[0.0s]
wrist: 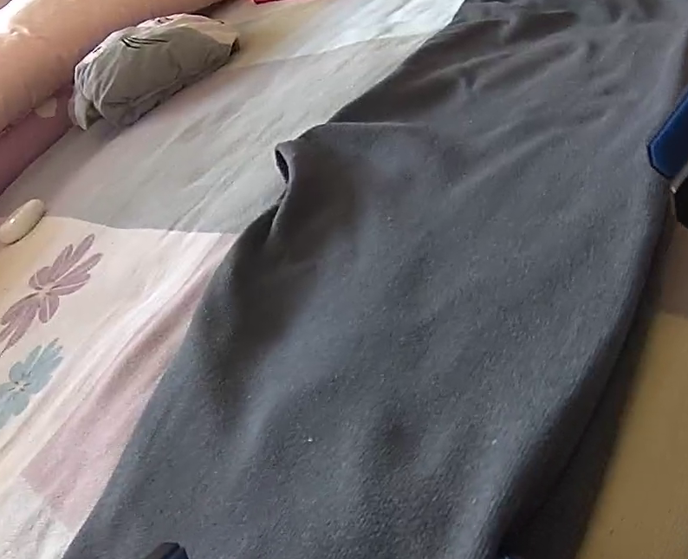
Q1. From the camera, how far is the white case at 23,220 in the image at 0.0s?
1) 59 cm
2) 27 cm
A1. 1) 59 cm

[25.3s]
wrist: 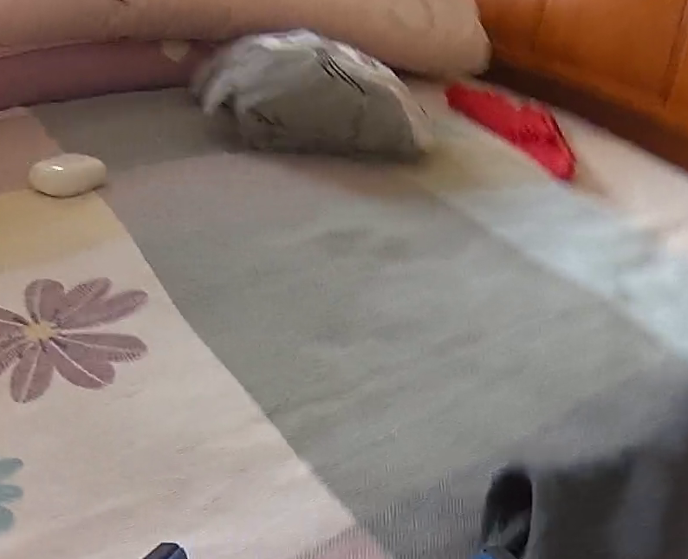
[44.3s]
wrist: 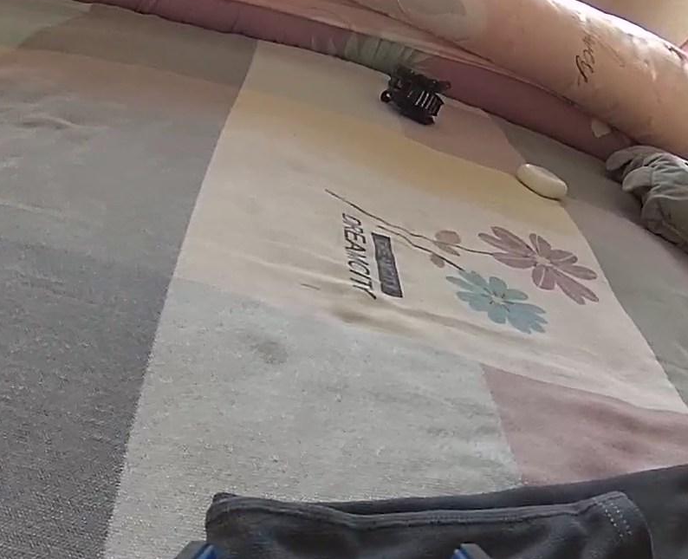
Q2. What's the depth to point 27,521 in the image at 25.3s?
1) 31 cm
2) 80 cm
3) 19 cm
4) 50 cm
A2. 3) 19 cm

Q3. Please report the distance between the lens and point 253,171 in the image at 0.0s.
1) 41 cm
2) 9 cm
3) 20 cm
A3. 1) 41 cm

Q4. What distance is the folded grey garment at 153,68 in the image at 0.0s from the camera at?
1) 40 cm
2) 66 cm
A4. 2) 66 cm

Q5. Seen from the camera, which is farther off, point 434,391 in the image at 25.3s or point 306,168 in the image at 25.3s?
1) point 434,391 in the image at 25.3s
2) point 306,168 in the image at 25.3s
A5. 2) point 306,168 in the image at 25.3s

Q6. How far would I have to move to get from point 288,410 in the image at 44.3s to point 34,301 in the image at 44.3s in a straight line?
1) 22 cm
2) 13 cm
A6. 2) 13 cm

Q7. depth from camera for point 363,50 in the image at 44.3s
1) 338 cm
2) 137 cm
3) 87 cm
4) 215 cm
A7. 3) 87 cm

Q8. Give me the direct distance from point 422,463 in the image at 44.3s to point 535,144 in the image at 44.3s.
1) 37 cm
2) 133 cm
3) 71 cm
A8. 3) 71 cm

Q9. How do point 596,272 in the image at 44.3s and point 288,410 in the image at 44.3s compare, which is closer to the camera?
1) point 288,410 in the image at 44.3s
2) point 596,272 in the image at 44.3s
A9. 1) point 288,410 in the image at 44.3s

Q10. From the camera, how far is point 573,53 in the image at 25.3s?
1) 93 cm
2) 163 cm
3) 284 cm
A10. 1) 93 cm

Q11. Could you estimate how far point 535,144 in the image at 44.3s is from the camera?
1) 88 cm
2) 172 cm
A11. 1) 88 cm

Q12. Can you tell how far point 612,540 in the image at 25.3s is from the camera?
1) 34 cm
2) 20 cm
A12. 2) 20 cm

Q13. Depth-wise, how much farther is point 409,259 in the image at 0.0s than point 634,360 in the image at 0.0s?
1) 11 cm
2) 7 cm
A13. 2) 7 cm

